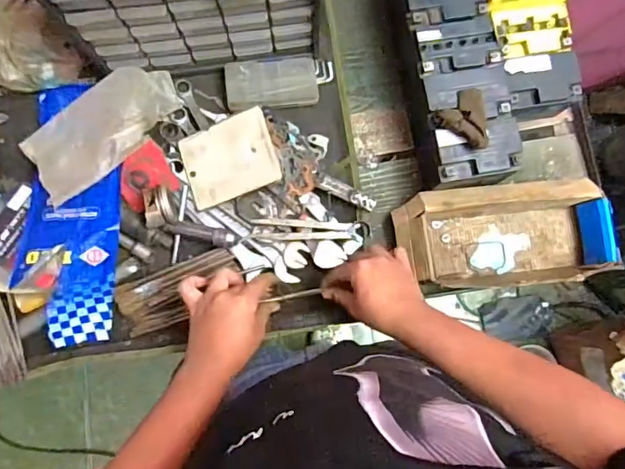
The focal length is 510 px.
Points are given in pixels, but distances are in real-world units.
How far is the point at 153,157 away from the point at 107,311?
0.21 metres

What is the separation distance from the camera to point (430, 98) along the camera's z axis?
0.64m

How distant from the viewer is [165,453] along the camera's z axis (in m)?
0.48

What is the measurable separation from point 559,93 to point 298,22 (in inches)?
14.15

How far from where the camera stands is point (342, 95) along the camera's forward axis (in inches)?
28.74

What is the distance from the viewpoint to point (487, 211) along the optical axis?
0.69m

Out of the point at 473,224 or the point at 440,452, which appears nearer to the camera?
the point at 440,452

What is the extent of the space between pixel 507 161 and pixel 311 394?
1.314ft

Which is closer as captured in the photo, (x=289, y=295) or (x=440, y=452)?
(x=440, y=452)

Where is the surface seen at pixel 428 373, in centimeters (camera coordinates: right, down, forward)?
(9.8, 11.6, 42.3)

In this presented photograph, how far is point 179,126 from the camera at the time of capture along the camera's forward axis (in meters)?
0.70

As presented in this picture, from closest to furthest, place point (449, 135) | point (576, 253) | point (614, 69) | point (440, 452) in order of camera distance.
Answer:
point (440, 452) < point (449, 135) < point (576, 253) < point (614, 69)

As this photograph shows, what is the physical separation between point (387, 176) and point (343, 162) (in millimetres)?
68

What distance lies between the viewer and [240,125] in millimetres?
652

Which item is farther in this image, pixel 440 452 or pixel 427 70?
pixel 427 70

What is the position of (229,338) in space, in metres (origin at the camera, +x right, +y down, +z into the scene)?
(-0.089, 0.112, 0.557)

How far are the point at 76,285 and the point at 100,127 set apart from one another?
0.20m

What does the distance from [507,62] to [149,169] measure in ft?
1.63

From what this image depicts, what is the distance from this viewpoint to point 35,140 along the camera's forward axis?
661mm

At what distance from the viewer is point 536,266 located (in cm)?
70.9

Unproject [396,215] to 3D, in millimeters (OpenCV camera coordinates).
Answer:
(115, -26, 687)

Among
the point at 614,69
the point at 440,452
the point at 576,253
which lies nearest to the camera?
the point at 440,452

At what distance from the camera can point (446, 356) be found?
49.9 cm
